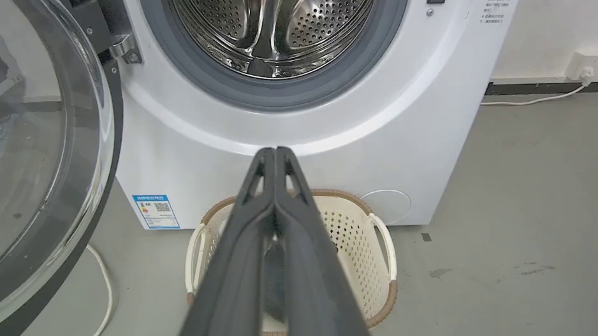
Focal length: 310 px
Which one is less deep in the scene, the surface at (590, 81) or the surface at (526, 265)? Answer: Measured from the camera, the closer of the surface at (590, 81) and the surface at (526, 265) is the surface at (526, 265).
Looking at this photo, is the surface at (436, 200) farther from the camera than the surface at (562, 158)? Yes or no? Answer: no
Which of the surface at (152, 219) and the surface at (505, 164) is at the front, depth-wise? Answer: Of the surface at (152, 219) and the surface at (505, 164), nearest the camera position is the surface at (152, 219).
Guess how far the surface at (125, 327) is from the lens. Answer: The estimated depth of the surface at (125, 327) from the camera is 55.2 cm.
